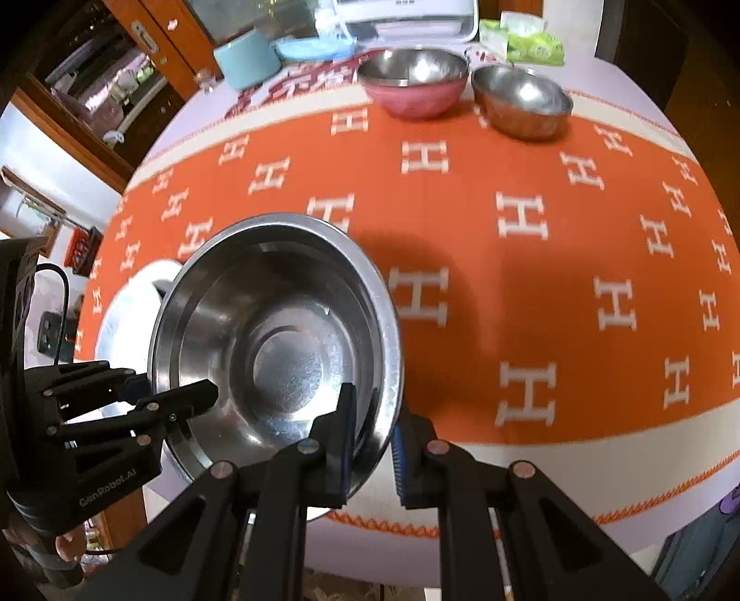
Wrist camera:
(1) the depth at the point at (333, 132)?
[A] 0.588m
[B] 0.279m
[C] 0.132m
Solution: [B] 0.279m
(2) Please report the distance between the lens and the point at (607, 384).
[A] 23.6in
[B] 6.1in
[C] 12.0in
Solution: [B] 6.1in
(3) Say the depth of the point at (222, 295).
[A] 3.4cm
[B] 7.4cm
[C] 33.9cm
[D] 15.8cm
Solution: [D] 15.8cm
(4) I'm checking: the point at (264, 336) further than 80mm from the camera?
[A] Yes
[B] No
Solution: [A] Yes
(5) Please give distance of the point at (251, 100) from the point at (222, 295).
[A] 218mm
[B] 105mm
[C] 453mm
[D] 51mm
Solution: [C] 453mm
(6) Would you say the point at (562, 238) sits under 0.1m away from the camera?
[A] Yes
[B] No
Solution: [B] No
